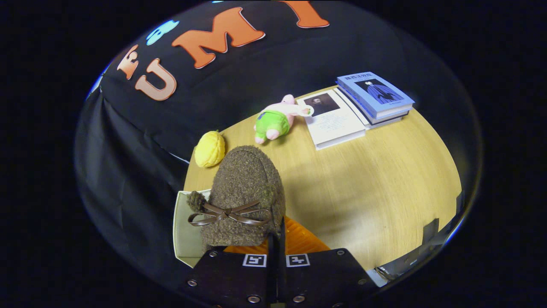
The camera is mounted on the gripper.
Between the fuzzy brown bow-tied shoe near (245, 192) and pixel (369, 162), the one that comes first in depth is the fuzzy brown bow-tied shoe near (245, 192).
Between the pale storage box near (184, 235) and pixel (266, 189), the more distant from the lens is the pale storage box near (184, 235).
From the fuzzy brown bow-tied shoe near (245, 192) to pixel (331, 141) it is 344 mm.
